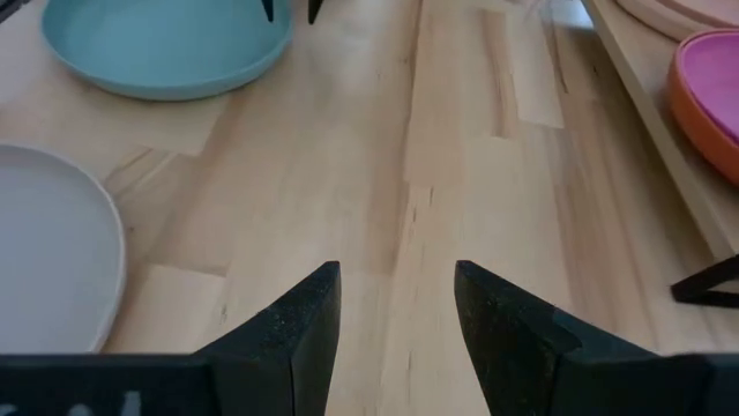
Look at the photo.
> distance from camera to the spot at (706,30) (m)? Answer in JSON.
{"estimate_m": 0.312}
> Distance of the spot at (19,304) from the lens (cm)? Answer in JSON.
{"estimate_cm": 18.1}
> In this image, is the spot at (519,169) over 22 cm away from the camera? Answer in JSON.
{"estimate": true}
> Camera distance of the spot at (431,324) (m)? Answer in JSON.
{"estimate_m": 0.207}
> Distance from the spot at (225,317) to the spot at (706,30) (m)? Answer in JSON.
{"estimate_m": 0.430}
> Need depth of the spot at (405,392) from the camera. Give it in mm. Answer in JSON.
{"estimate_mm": 186}
